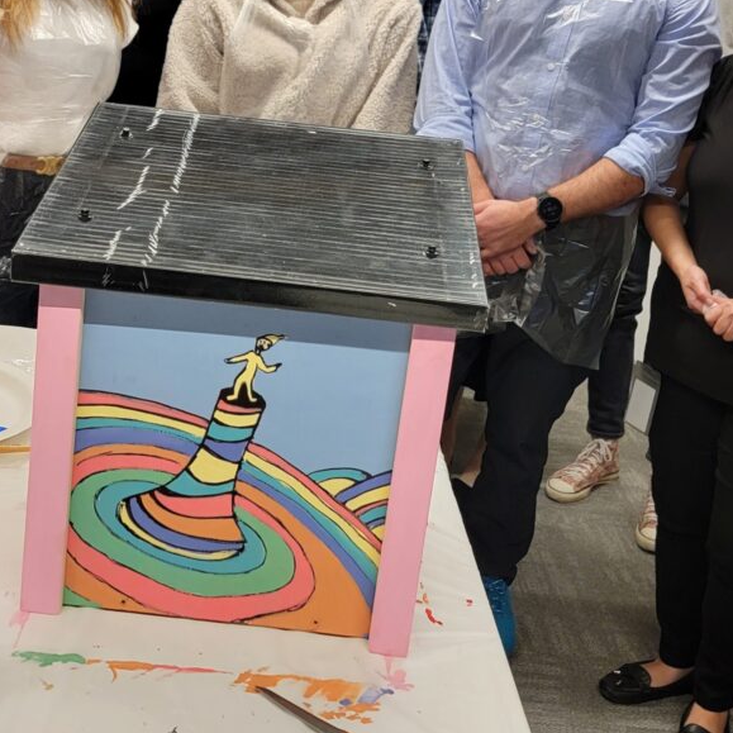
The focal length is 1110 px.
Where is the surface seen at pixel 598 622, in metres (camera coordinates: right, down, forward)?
(0.51, 0.56, 2.51)

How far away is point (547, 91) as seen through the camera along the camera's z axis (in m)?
1.83

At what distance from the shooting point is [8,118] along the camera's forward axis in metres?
1.78

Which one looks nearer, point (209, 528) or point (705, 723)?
point (209, 528)

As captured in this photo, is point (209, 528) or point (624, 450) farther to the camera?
point (624, 450)

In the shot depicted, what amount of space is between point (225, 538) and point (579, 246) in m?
1.11

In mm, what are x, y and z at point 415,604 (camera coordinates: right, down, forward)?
(48, 233, 1112)

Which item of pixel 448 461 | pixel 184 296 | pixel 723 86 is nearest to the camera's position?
pixel 184 296

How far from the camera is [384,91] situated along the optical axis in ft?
6.41

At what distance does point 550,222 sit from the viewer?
187 cm

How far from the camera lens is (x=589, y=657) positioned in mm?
2375

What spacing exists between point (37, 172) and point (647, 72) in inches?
40.6

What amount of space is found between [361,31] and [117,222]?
1.09m

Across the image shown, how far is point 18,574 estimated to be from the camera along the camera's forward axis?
3.56 feet

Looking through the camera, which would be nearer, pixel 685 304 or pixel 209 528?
pixel 209 528

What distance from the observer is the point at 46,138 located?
181cm

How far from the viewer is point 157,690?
97 centimetres

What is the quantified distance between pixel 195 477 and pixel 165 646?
0.16m

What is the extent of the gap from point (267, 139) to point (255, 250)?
250 mm

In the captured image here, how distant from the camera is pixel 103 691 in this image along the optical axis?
0.95m

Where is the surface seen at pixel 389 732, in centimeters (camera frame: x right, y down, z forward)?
(2, 31, 96)

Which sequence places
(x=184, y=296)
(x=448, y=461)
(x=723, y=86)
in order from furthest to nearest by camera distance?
(x=448, y=461) > (x=723, y=86) > (x=184, y=296)

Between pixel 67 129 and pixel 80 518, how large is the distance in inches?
38.9
